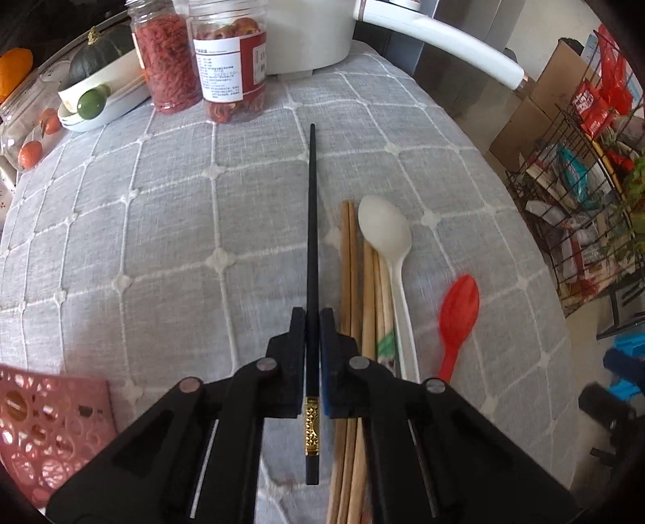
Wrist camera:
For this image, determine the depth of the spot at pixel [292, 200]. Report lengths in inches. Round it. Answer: 6in
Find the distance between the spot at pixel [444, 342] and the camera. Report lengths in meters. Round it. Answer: 0.13m
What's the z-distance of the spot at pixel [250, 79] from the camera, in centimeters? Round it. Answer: 15cm
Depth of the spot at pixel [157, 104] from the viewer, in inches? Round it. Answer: 7in
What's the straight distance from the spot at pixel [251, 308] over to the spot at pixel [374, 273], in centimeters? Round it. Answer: 7cm
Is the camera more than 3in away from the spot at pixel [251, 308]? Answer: yes
